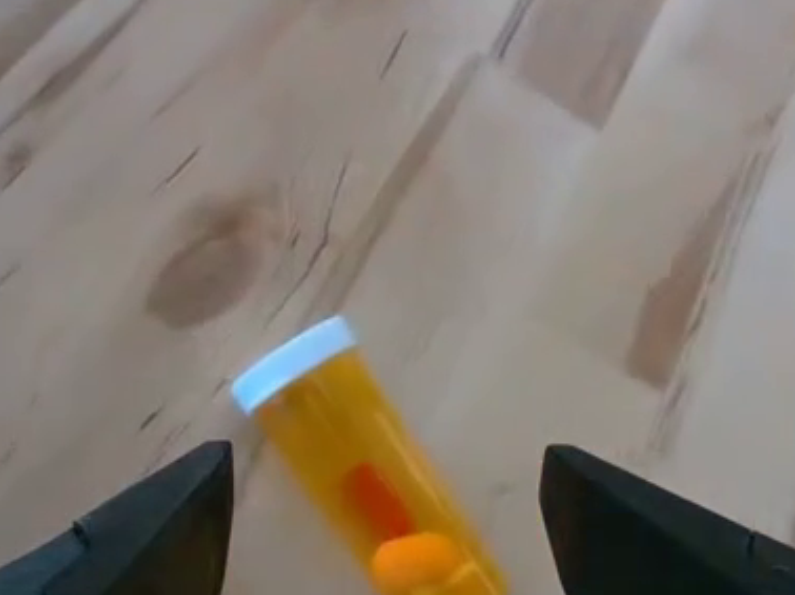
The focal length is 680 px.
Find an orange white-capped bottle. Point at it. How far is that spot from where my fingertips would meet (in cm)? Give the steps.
Where the fingertips would meet: pixel (402, 478), depth ≈ 11.0 cm
Orange white-capped bottle: pixel (314, 398), depth ≈ 13.4 cm
Ahead = object depth − fingertip depth = 13.4 − 11.0 = 2.4 cm
Right of the fingertips ≈ -1.5 cm
Down from the fingertips ≈ -1.1 cm
Total distance = √(ahead² + right² + down²) = √(2.4² + (-1.5)² + (-1.1)²) = 3.0 cm
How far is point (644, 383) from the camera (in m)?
0.174
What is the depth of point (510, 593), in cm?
15.0
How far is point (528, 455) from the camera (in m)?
0.161
